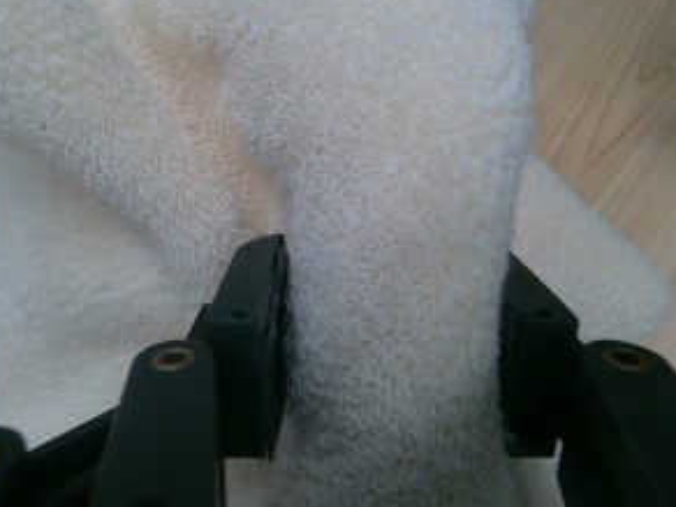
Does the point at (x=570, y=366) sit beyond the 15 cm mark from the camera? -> no
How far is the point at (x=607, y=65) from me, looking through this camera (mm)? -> roughly 214 mm
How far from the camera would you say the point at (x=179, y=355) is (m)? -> roughly 0.071 m
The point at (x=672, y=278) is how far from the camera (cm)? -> roughly 19.1 cm
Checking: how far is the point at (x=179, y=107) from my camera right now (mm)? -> roughly 123 mm
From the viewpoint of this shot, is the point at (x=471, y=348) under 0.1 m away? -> yes
